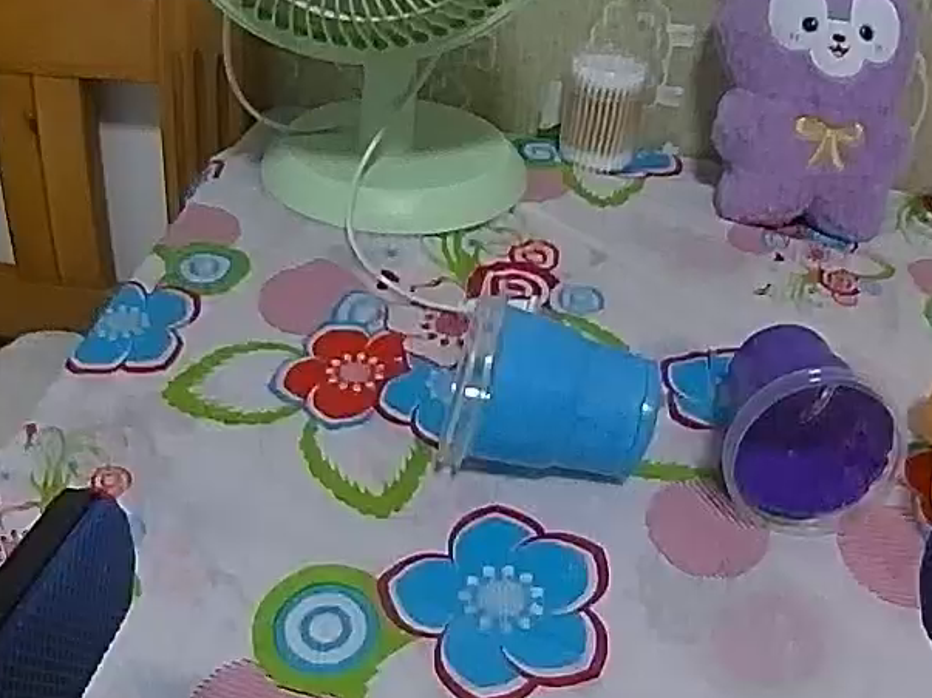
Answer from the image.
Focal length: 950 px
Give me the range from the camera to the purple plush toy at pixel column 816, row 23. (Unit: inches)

It's 23.2 in away.

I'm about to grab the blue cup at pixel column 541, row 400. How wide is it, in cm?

Probably around 8.4 cm.

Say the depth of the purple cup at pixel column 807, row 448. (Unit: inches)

The purple cup at pixel column 807, row 448 sits about 16.0 in away.

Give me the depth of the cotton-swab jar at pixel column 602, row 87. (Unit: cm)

64.8 cm, roughly.

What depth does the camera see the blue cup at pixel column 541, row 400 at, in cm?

Maybe 37.0 cm.

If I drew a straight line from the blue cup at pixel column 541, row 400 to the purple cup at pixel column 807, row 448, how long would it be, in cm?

roughly 13.0 cm

